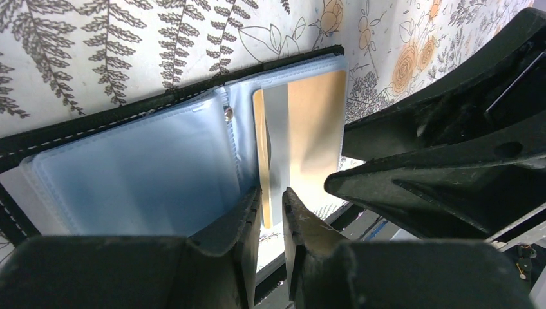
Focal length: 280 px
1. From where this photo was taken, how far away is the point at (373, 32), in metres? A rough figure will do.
0.18
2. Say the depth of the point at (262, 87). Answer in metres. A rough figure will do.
0.12
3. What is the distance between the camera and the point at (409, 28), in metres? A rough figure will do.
0.21
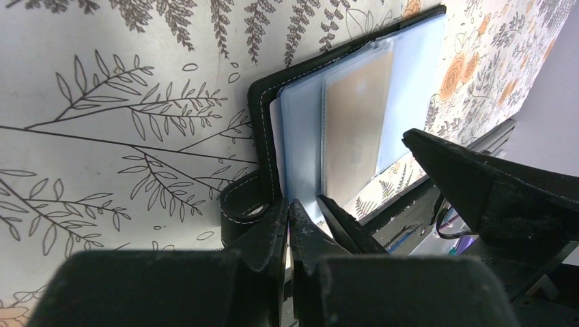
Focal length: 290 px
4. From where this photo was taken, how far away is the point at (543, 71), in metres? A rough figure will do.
0.59
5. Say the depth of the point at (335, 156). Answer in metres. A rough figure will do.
0.16
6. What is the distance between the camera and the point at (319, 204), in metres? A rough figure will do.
0.16
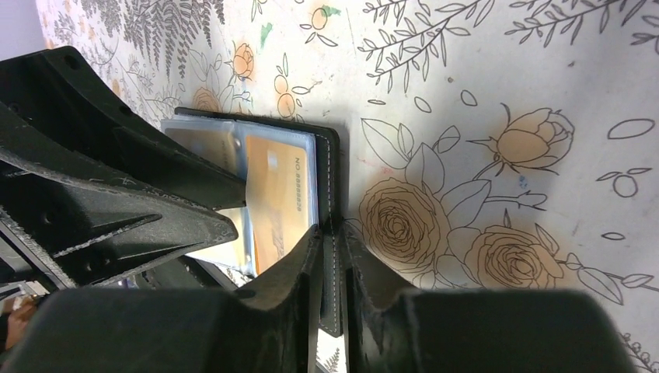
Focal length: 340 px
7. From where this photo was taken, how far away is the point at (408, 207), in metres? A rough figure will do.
0.13
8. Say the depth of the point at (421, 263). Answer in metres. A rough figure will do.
0.13
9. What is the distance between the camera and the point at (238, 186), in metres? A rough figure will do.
0.19
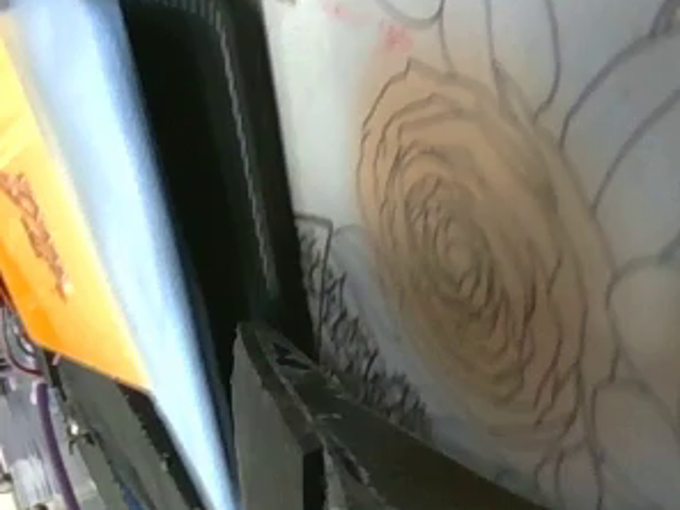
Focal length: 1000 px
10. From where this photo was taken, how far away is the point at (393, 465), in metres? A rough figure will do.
0.09
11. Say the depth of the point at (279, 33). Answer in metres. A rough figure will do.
0.12
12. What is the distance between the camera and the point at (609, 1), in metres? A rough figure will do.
0.07
